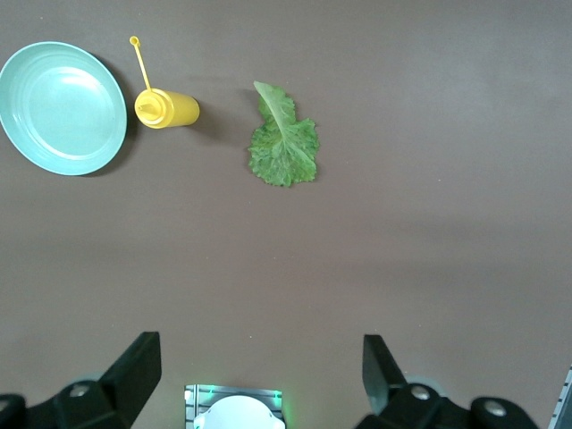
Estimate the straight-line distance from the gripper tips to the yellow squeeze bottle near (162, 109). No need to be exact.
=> 34 centimeters, roughly.
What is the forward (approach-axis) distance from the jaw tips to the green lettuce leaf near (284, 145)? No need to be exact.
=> Roughly 40 centimeters ahead of the tips.
